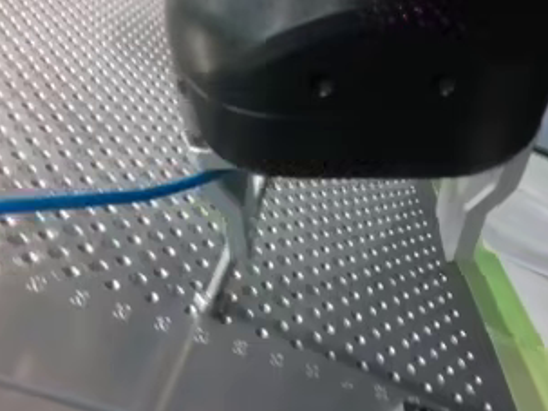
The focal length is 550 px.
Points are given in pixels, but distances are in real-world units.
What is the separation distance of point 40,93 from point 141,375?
0.25 meters

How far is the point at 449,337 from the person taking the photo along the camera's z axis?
0.35 m

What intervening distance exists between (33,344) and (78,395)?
3.1 centimetres

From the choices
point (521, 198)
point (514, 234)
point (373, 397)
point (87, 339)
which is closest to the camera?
point (87, 339)

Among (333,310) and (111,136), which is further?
(111,136)

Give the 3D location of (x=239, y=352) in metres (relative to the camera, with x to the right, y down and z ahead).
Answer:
(-0.017, 0.073, 0.274)

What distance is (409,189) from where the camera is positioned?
535mm

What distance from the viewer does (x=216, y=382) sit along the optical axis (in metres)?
0.25

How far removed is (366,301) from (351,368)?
0.209ft

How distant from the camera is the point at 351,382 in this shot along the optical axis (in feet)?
0.94

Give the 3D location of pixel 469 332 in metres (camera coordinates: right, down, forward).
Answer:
(0.134, 0.087, 0.368)

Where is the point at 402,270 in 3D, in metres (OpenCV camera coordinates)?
(0.095, 0.048, 0.400)

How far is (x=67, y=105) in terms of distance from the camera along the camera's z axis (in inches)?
16.07

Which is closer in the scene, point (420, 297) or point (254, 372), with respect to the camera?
point (254, 372)

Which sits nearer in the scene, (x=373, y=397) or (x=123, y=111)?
(x=373, y=397)

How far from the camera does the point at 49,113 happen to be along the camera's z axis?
38.9 cm

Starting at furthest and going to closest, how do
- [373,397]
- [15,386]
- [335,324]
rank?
[335,324], [373,397], [15,386]

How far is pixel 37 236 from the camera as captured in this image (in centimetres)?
28.9

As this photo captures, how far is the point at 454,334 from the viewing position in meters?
0.36

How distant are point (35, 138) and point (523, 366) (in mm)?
351

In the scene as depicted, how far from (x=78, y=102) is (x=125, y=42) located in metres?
0.16

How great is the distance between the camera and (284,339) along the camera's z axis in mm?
294

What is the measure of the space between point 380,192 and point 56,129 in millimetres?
273
